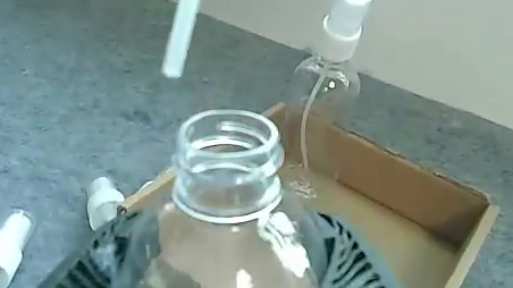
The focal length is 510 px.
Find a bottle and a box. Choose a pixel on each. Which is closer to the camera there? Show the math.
Bottle: pixel (218, 276), depth ≈ 9.5 cm
Box: pixel (428, 223), depth ≈ 32.5 cm
Depths: 9.5 < 32.5
Closer: bottle
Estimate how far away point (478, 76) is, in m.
0.442
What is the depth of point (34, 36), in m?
0.495
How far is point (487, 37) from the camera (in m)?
0.425
